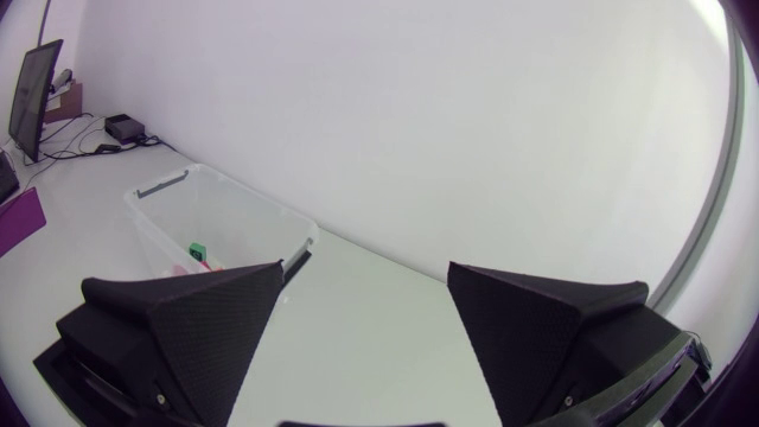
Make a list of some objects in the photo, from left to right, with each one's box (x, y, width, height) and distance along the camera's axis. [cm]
- clear plastic bin: [125, 164, 193, 114], 45.6 cm
- small green object: [189, 242, 17, 20], 43.4 cm

